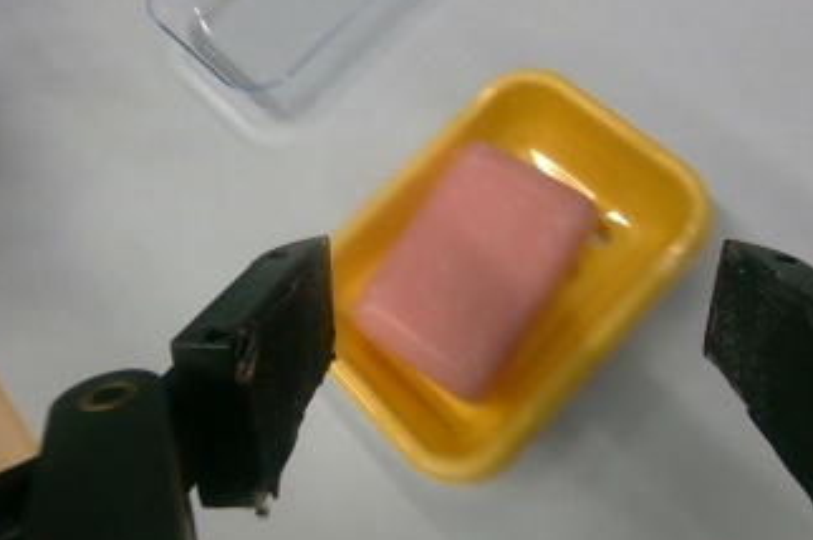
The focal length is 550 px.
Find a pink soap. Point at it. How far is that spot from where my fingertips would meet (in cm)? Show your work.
Where the fingertips would meet: pixel (509, 281), depth ≈ 11.2 cm
Pink soap: pixel (488, 246), depth ≈ 17.5 cm
Forward = object depth − fingertip depth = 17.5 − 11.2 = 6.3 cm
Right of the fingertips ≈ -0.2 cm
Down from the fingertips ≈ -0.8 cm
Straight-line distance = √(forward² + right² + down²) = √(6.3² + (-0.2)² + (-0.8)²) = 6.4 cm
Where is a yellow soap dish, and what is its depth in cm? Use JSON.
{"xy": [531, 114], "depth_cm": 20.8}
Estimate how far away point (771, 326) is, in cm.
8.4
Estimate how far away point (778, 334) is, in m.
0.082
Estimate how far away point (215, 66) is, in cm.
26.6
